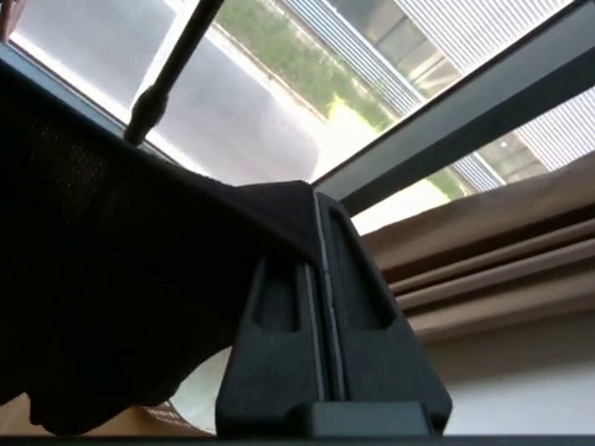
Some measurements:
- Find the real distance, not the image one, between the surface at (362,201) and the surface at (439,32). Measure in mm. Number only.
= 424
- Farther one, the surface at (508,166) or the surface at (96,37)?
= surface at (96,37)
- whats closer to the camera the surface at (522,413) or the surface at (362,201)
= surface at (522,413)
